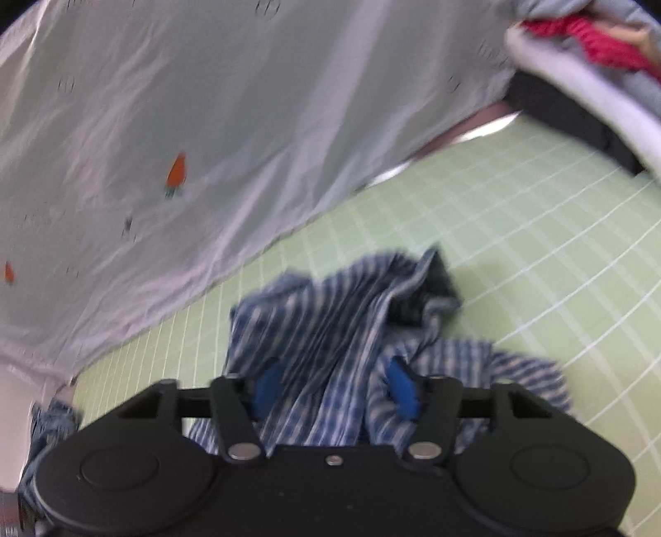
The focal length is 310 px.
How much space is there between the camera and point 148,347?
1.512 feet

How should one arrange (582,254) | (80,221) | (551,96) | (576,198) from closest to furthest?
(582,254)
(576,198)
(551,96)
(80,221)

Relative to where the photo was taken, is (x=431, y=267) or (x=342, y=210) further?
(x=342, y=210)

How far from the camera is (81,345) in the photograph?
562 millimetres

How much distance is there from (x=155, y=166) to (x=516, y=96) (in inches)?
22.52

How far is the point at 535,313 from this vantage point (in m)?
0.211

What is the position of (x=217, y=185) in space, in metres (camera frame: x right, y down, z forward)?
(-0.186, -0.160, 0.426)

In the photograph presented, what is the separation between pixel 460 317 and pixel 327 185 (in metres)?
0.299

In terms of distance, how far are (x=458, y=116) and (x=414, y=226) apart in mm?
231

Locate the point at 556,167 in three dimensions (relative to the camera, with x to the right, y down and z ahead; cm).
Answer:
(27.4, -15.6, 29.9)

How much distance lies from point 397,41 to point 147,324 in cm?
64.2

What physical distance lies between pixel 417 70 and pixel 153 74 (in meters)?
0.370

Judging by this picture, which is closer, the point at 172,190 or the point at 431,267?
the point at 431,267

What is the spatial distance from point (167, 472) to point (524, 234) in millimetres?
321

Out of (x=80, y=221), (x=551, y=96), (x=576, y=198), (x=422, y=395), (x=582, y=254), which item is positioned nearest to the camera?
(x=422, y=395)

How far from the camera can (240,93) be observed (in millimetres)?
342

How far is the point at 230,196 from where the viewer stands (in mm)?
442

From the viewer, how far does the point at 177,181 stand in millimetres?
404

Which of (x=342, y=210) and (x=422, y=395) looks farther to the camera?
(x=342, y=210)

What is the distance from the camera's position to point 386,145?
1.388 feet

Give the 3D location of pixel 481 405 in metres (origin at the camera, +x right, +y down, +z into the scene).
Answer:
(0.043, 0.035, 0.082)

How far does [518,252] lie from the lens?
255 mm

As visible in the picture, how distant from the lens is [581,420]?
0.472 feet
